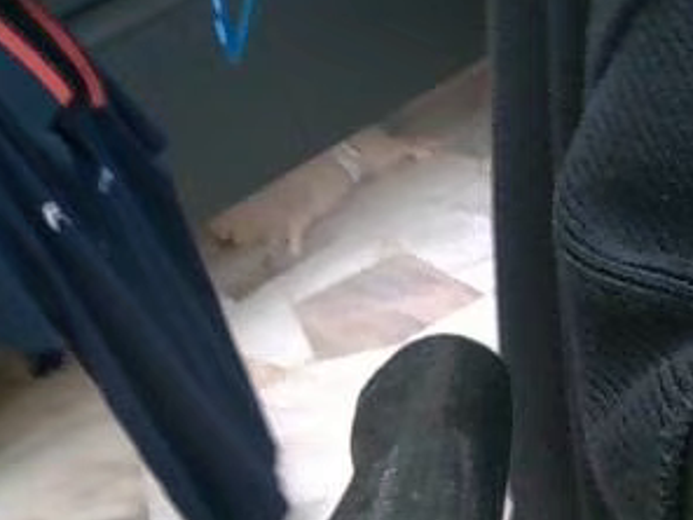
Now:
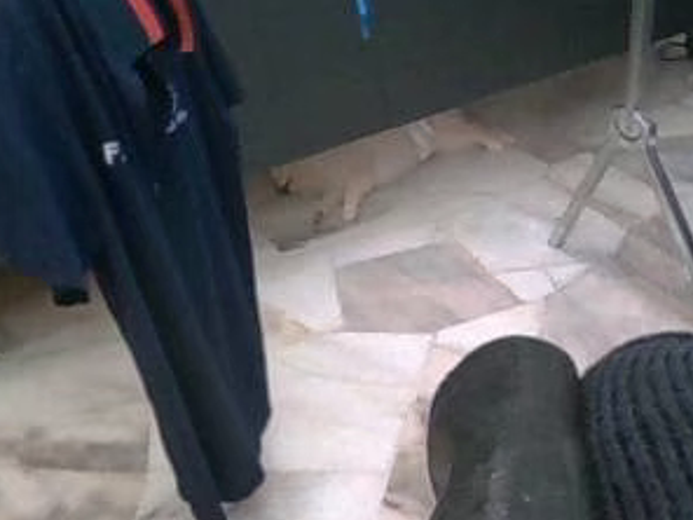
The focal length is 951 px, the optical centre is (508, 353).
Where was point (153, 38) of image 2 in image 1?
[62, 99]
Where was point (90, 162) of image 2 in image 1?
[32, 228]
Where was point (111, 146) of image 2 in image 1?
[49, 206]
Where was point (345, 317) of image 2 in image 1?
[314, 348]
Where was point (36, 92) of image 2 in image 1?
out of view
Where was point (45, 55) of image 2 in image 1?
out of view
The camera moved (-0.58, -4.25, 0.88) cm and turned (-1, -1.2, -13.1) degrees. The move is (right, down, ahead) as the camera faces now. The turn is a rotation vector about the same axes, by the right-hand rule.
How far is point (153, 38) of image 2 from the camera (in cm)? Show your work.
Match in image 1: (62, 99)
Lens distortion: small
Corrected for the turn = (62, 99) rotated by (1, 1.2, 13.1) degrees = (154, -9)
Parallax in y = -9 - 38 = -47 px
Pixels from centre = -9 - 353 = -362 px
Depth = (focal length × move down - pixels from centre × move ahead) / parallax = (951 × (-4.25) - (-362) × 0.88) / (-47) = (-4041.75 - (-318.56)) / (-47) = -3723.19 / (-47) = 79.2 cm
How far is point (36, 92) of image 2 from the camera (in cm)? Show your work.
Match in image 1: out of view, so can't triangulate
Depth by eye ≈ 72.8 cm
